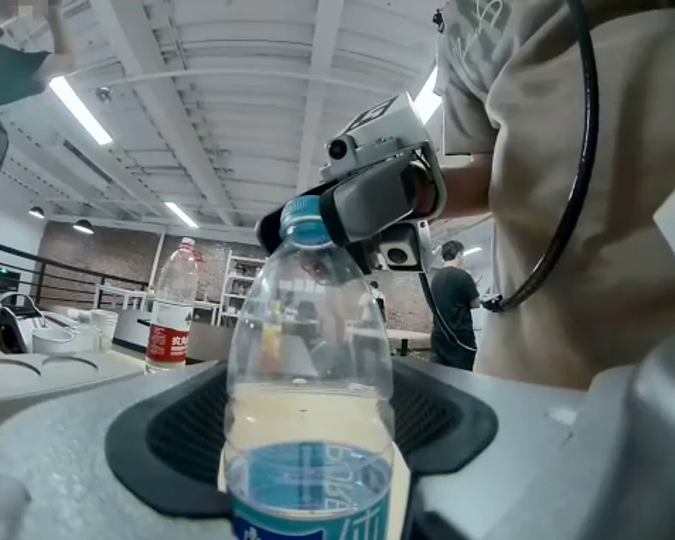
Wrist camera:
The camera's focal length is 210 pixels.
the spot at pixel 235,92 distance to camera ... 1.66 metres
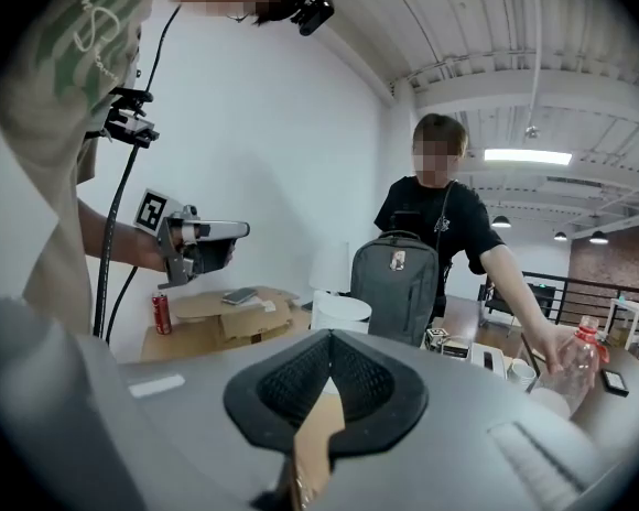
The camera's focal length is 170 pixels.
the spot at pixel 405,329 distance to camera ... 0.51 metres
